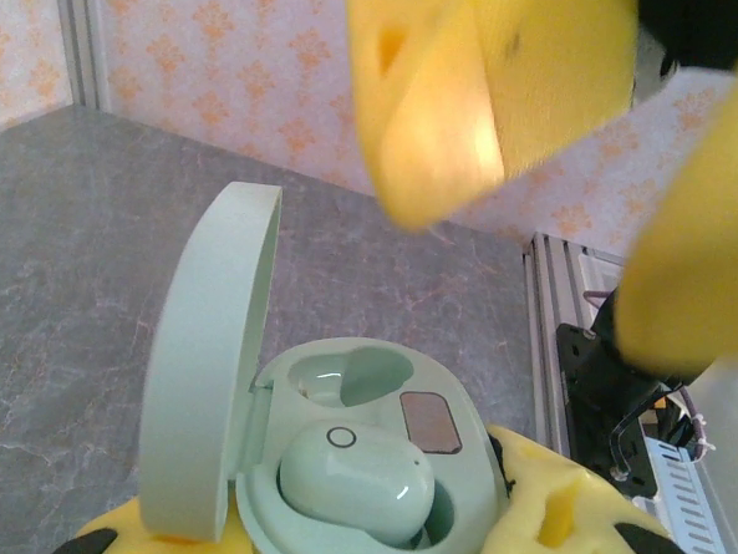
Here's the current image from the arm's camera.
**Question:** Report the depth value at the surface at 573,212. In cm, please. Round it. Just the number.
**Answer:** 71

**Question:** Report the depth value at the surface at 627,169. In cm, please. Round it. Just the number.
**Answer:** 66

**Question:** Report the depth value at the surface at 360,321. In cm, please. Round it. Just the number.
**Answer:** 50

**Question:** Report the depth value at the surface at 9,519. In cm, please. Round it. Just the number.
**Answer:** 29

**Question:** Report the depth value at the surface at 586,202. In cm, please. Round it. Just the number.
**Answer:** 70

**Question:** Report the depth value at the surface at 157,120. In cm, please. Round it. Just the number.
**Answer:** 77

